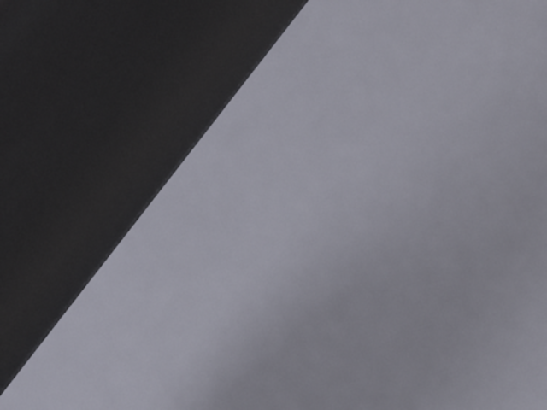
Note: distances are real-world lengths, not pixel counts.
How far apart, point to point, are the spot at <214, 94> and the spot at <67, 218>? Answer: ~0.061 metres
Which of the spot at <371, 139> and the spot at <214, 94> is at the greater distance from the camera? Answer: the spot at <371, 139>
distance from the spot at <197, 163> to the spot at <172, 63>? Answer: ~0.522 metres
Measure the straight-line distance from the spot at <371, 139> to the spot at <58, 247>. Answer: ~0.562 metres
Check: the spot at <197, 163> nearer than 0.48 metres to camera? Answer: no
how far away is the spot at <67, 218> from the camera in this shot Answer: ~0.421 metres
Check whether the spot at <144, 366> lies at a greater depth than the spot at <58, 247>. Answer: yes
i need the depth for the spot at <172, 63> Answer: ~0.443 metres
